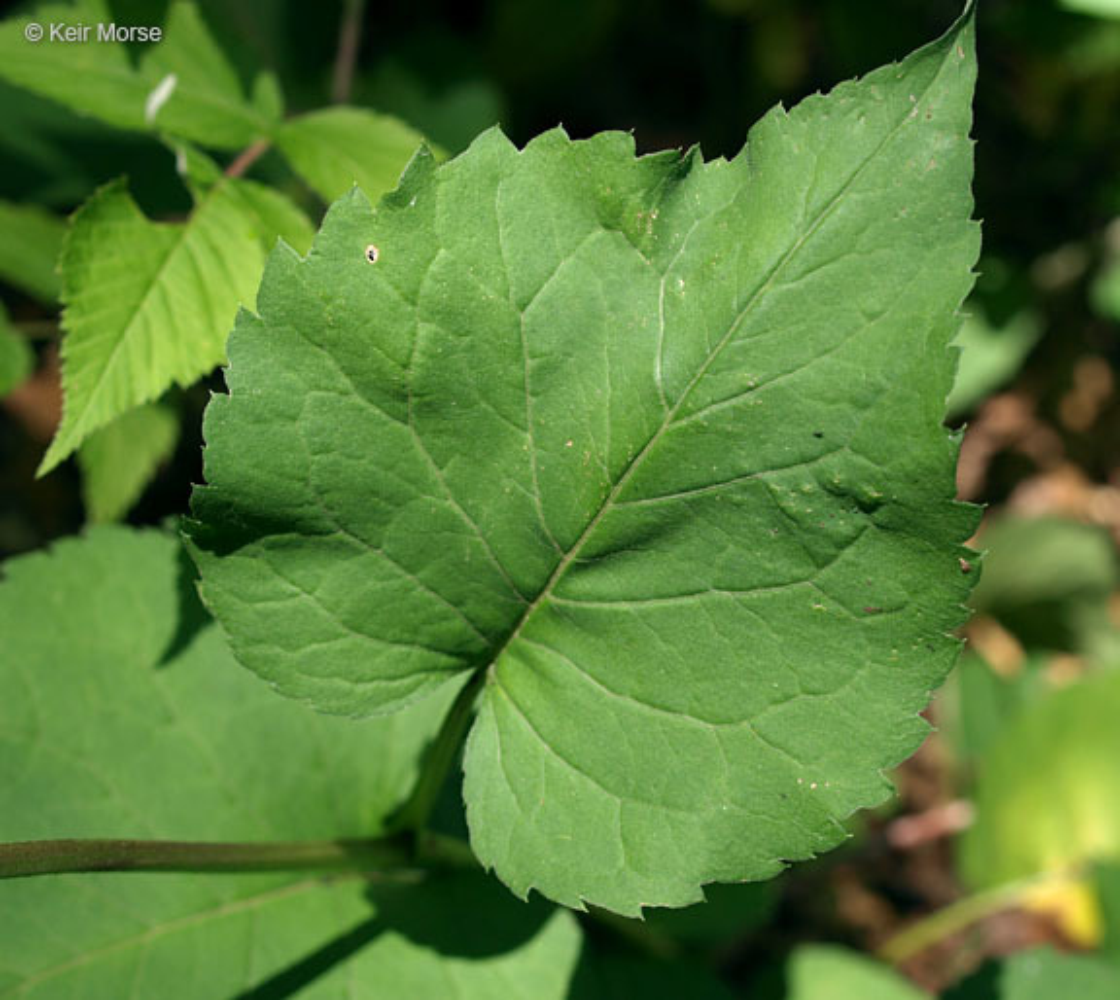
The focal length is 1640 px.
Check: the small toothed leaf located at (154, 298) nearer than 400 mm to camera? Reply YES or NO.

YES.

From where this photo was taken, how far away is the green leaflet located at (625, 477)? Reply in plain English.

In camera coordinates, the green leaflet located at (625, 477) has a depth of 189 mm.

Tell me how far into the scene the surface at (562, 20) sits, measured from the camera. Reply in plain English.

Along the camera's viewing axis, the surface at (562, 20) is 357 mm out.

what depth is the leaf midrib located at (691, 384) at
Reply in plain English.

The leaf midrib located at (691, 384) appears at a camera distance of 183 mm.

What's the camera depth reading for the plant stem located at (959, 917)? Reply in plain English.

The plant stem located at (959, 917) lies at roughly 335 mm from the camera.

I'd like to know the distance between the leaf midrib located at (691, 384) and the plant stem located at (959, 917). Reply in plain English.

Measured point to point, the leaf midrib located at (691, 384) and the plant stem located at (959, 917) are 192 mm apart.

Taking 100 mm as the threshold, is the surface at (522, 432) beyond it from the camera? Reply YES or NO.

YES.

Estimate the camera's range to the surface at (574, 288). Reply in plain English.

The distance from the camera to the surface at (574, 288) is 185 mm.

